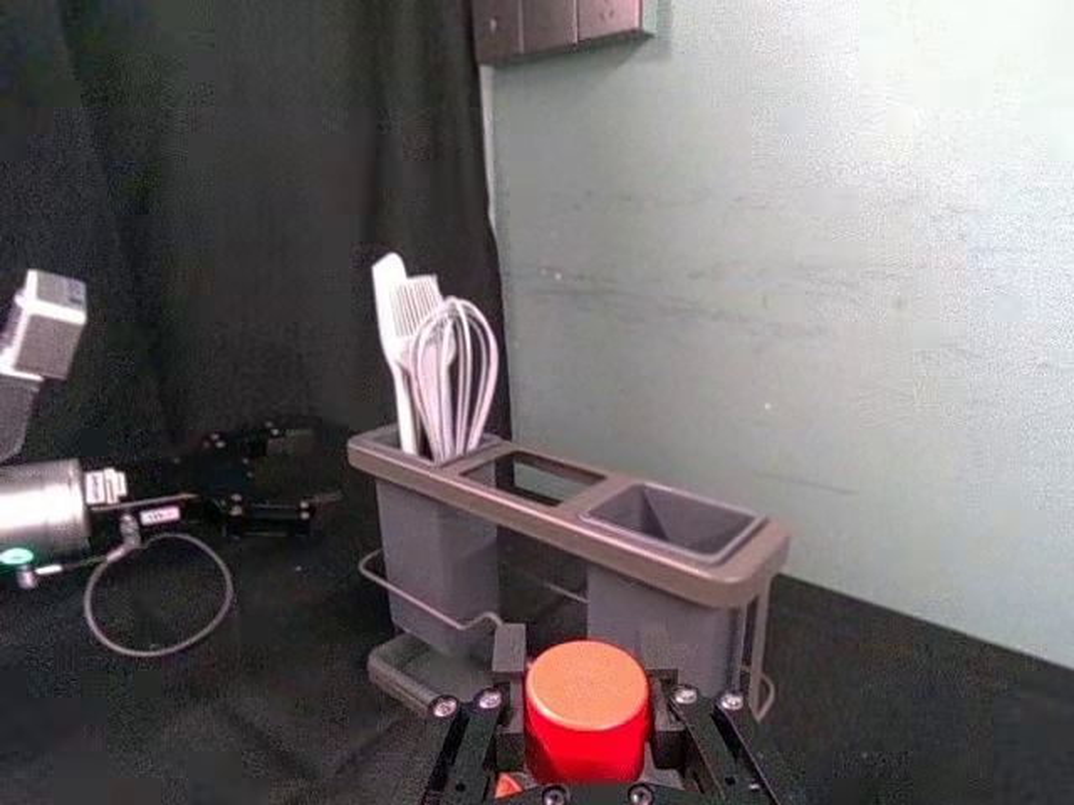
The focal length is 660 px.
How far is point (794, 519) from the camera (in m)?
0.812
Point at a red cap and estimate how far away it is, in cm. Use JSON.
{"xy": [588, 688], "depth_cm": 13.7}
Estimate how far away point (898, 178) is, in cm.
65.1
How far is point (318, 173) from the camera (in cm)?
85.3
